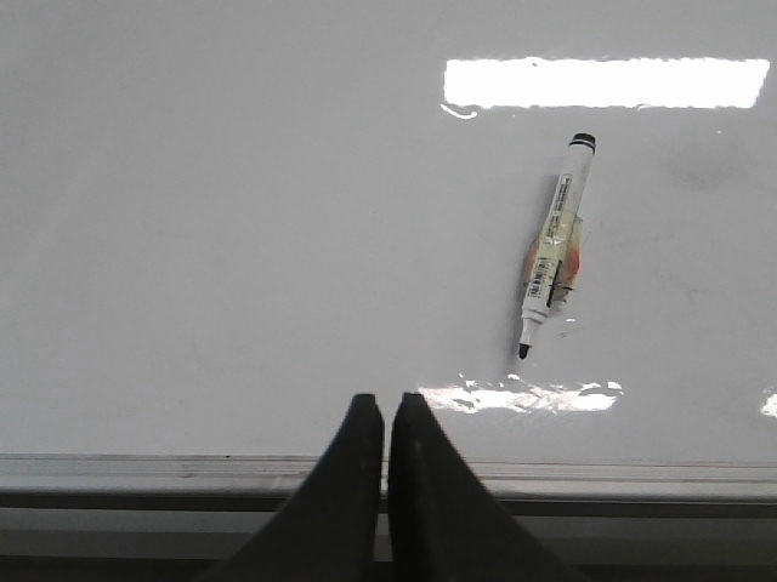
(1) If the gripper is at the image centre, which way, right or left, must it move in the image to get away from the whiteboard at (244, 218)?
Solution: right
(2) Gripper's trailing side when heading for the grey edge rail at (147, 466), camera view: right or left?
Solution: right
(3) In a 1x2 grid whose cells are indexed by decreasing x, which cell contains the whiteboard at (244, 218), column 1 or column 0?
Solution: column 1
(4) With sorted(objs, key=lambda o: o.x), would the grey edge rail at (147, 466) appear after or before a detection at the image's centre column?
Solution: before
